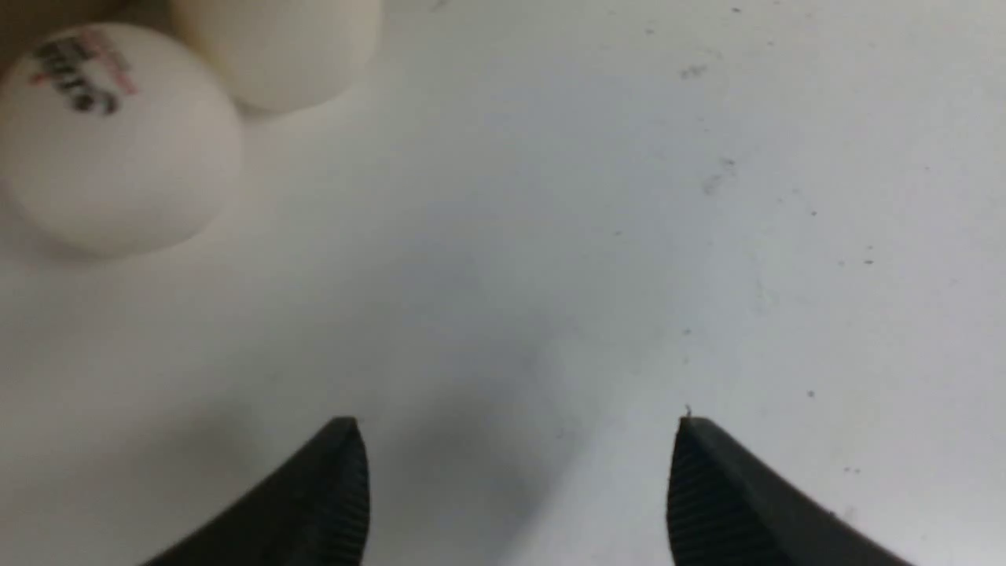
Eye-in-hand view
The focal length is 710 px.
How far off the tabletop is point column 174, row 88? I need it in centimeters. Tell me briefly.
It's 3.5 cm up.
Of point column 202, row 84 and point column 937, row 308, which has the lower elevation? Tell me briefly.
It's point column 937, row 308.
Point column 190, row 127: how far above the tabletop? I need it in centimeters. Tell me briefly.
It's 3.2 cm up.
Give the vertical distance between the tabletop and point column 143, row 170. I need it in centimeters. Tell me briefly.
It's 3.1 cm up.
